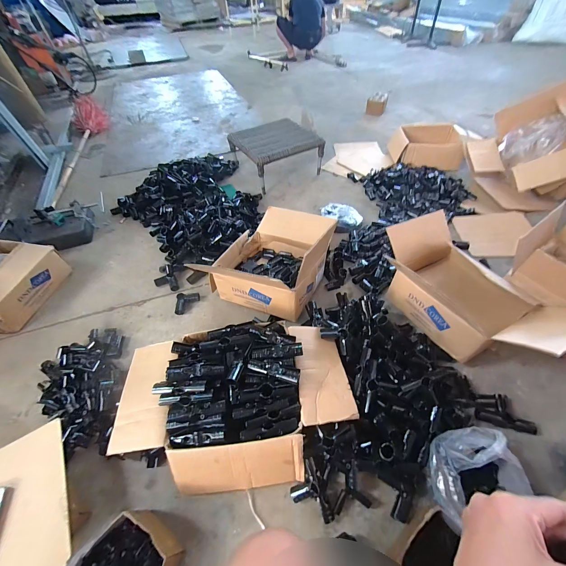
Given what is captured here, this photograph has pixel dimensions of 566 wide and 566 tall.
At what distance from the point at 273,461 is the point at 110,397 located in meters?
0.501

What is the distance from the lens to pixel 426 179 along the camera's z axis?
1.448 m

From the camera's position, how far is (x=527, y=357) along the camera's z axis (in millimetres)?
798

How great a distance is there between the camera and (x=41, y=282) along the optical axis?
102.2 centimetres

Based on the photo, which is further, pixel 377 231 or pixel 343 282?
pixel 377 231

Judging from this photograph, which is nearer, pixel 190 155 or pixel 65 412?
pixel 65 412

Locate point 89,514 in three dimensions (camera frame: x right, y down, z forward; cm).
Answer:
(-45.4, 54.2, 62.8)

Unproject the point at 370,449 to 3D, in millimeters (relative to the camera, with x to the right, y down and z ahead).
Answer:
(211, 401, 647)

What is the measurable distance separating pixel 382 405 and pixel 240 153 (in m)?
1.612

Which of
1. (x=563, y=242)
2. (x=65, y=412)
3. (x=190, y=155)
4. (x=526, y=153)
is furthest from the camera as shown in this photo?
(x=190, y=155)

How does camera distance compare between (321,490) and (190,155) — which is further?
(190,155)

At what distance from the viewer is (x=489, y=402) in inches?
29.11

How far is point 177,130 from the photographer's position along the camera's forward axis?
2.154 m

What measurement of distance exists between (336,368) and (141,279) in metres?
0.852

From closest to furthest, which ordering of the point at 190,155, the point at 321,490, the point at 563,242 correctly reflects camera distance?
1. the point at 321,490
2. the point at 563,242
3. the point at 190,155

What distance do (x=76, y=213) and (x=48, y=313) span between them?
1.741 ft

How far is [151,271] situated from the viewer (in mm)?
1161

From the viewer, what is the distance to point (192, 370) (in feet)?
2.142

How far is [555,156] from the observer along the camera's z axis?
130.0 centimetres

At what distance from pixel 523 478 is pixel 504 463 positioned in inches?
1.74

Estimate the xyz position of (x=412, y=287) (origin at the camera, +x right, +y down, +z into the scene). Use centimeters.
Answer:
(41.8, 1.4, 86.4)

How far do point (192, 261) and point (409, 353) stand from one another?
2.845 feet

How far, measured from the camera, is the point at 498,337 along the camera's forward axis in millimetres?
690
